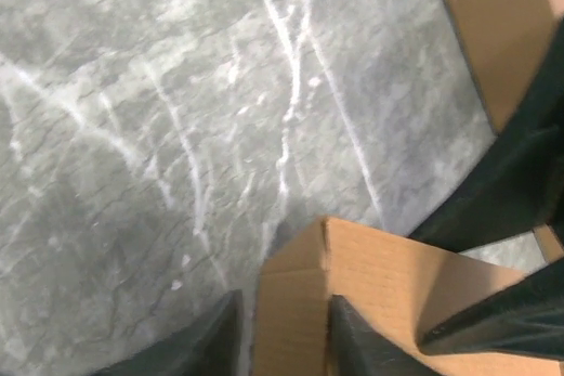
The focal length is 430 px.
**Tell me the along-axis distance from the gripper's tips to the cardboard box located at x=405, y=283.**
0.023 metres

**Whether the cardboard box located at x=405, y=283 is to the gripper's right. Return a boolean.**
true

